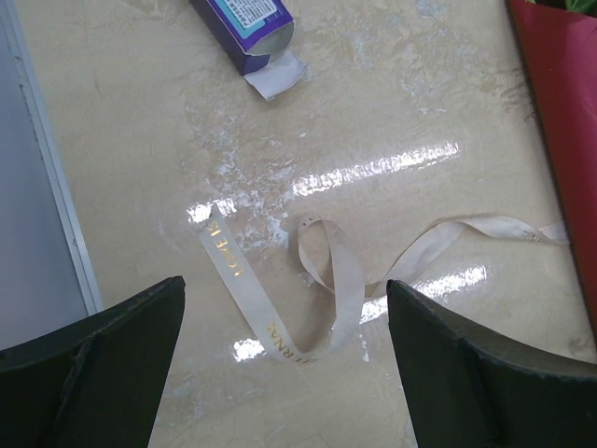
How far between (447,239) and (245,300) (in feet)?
0.620

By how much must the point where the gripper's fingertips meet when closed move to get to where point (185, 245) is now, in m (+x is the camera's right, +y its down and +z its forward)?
(-0.091, -0.009, 0.153)

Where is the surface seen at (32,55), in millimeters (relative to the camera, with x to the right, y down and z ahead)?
(-219, -138, 290)

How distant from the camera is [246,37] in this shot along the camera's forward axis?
0.885 feet

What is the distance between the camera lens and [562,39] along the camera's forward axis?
29.8cm

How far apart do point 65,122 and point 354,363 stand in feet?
1.033

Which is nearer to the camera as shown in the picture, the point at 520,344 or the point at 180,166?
the point at 520,344

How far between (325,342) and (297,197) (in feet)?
0.419

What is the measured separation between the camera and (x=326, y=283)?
0.317m

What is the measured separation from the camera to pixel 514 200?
34.2cm

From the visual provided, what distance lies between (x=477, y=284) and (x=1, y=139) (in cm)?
41.3

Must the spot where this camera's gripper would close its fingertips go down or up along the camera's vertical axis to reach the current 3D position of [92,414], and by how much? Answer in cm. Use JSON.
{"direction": "down", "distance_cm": 1.9}

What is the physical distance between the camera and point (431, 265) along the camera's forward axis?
0.330 metres

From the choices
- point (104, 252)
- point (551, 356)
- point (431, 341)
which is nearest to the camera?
point (551, 356)

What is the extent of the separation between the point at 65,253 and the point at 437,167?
1.076ft

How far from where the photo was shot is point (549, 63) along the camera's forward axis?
309 mm

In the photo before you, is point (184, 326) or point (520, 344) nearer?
point (520, 344)

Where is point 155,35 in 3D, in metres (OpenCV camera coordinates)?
(-0.125, -0.161, 0.302)

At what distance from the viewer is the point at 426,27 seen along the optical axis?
0.334 metres

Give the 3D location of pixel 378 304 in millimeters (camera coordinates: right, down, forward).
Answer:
(65, 69, 323)

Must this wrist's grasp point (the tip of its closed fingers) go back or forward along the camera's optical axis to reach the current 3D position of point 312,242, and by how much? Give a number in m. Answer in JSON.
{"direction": "forward", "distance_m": 0.168}

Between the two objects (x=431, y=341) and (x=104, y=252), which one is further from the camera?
(x=104, y=252)

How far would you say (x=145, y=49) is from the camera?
11.84 inches

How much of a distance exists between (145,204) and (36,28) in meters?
0.165

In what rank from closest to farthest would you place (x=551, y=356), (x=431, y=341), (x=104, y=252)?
(x=551, y=356), (x=431, y=341), (x=104, y=252)

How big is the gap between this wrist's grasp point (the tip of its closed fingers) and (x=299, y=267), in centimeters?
16.7

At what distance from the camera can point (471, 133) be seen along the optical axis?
0.338m
